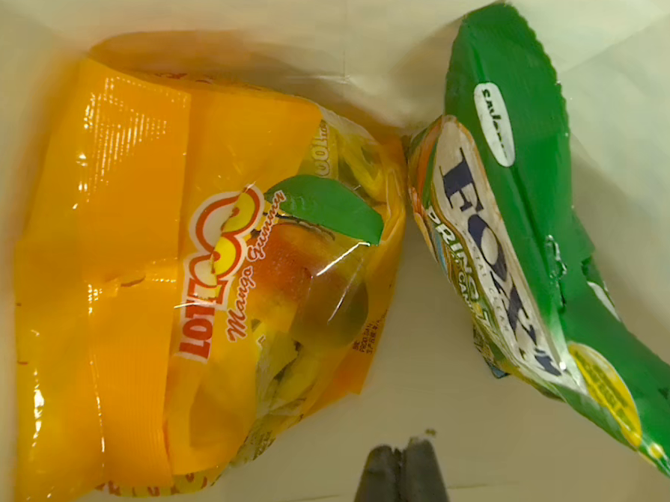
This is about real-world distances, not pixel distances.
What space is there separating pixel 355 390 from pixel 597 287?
0.157 meters

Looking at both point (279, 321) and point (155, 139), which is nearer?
point (155, 139)

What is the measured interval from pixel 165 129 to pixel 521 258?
10.3cm

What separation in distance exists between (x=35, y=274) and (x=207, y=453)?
7.4cm

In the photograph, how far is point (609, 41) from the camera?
0.125m

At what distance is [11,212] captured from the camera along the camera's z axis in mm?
142

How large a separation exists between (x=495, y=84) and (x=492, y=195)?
0.030 m

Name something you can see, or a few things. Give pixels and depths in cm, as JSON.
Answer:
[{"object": "orange mango packet", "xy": [204, 275], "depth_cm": 15.8}]

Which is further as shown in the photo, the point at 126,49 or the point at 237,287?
the point at 237,287

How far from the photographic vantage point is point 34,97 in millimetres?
130

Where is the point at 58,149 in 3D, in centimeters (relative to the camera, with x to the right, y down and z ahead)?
(-7.1, -2.6, 13.9)

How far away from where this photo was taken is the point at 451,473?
27.1 cm

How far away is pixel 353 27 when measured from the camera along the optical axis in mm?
136

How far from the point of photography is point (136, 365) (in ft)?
0.516

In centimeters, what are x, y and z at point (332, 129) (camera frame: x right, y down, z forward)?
(0.0, -4.1, 17.5)

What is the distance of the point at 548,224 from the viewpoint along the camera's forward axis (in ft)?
0.444

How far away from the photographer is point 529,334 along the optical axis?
0.149 meters
